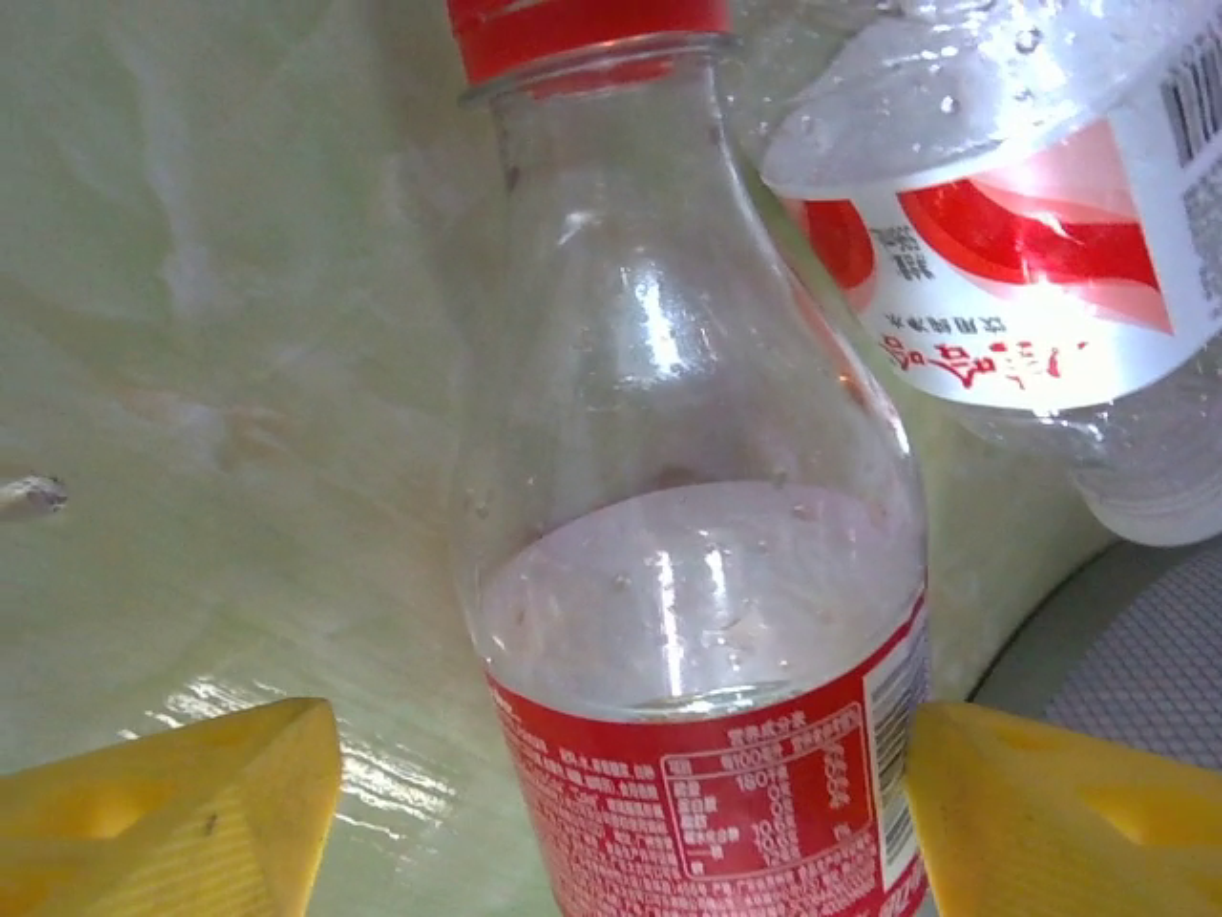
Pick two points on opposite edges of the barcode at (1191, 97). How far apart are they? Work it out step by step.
True span ~ 1.3 cm
Edges: (1191, 48), (1191, 161)
Span in the image = 161 - 48 = 113 px
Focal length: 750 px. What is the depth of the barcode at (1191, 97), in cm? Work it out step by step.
Distance from the camera = focal length * true span / span in the image = 750 * 1.3 / 113 = 8.6 cm
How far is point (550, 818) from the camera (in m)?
0.096
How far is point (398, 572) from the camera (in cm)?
11.7
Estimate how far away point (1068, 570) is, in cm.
21.8
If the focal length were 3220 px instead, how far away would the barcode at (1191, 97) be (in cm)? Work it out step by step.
Distance from the camera = focal length * true span / span in the image = 3220 * 1.3 / 113 = 37.0 cm
